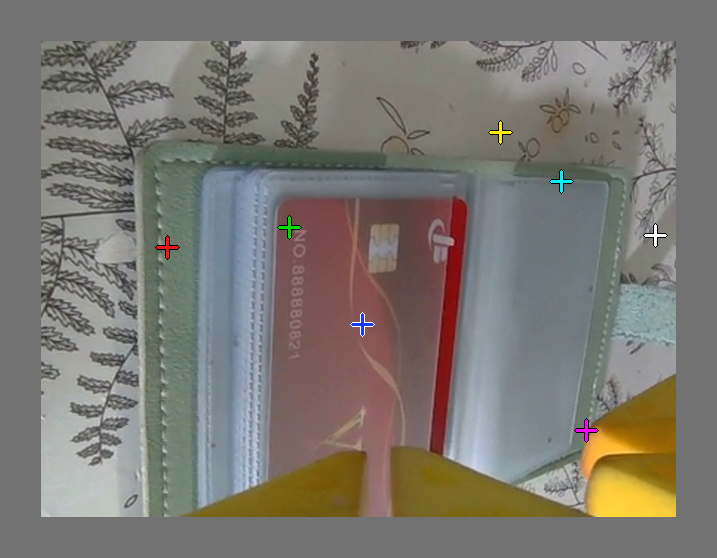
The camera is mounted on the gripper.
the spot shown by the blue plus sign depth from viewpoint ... 13 centimetres
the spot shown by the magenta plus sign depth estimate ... 21 centimetres
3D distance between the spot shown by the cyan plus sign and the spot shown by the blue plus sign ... 8 centimetres
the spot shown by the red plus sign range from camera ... 11 centimetres
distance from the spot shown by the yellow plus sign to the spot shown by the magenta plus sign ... 12 centimetres
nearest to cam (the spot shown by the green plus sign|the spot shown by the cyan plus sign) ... The spot shown by the green plus sign
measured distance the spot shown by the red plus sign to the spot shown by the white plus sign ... 19 centimetres
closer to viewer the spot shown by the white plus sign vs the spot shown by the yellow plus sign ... The spot shown by the yellow plus sign
